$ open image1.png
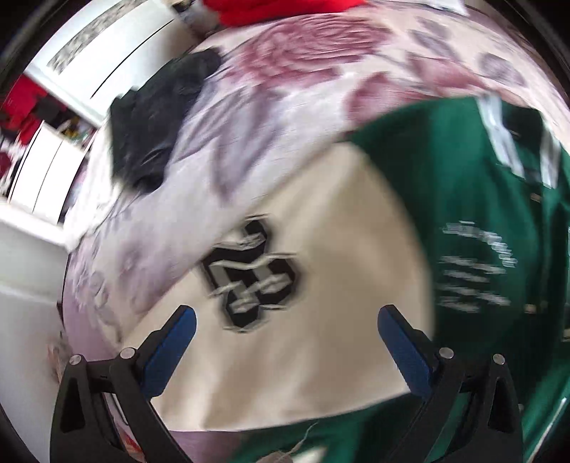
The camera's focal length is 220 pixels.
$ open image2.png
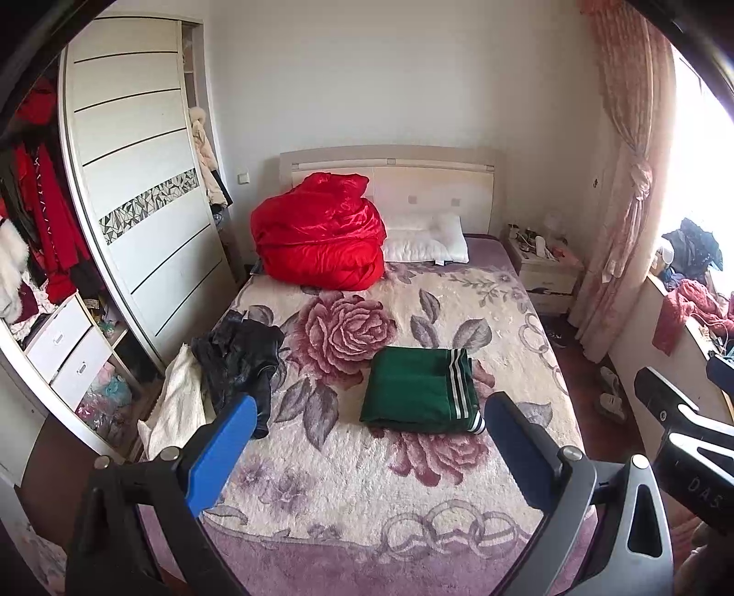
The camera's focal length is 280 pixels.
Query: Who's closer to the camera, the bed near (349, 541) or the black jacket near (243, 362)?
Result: the bed
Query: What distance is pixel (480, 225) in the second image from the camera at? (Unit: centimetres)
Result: 165.2 cm
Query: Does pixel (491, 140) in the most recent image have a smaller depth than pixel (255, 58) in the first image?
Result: no
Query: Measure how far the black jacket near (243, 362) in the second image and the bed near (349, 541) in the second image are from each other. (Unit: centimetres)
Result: 66.3 cm
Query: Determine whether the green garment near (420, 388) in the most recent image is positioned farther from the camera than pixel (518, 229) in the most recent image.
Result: no
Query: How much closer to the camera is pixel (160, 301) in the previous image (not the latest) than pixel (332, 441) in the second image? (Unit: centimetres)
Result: 47.3 cm
